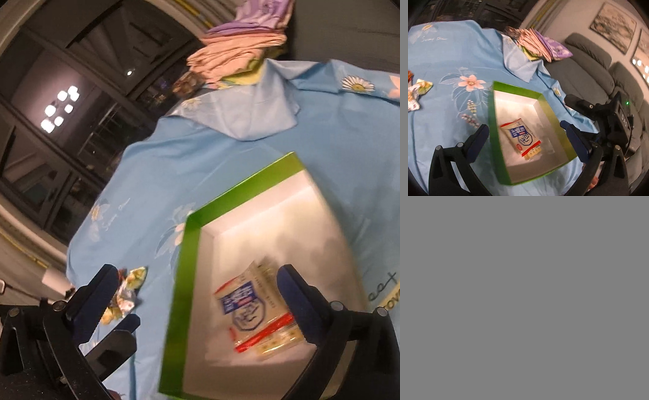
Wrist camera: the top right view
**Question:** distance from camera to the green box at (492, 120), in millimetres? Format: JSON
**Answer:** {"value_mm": 191}

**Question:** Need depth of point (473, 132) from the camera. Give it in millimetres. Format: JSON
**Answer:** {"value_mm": 183}

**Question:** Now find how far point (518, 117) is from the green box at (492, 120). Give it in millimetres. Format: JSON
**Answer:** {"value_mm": 124}

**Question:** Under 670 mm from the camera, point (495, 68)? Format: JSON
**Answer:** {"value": true}

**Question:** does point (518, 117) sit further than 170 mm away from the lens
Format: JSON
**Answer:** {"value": true}

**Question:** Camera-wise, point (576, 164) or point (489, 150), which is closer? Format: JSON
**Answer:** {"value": "point (489, 150)"}

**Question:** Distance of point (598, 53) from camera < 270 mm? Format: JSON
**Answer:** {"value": false}

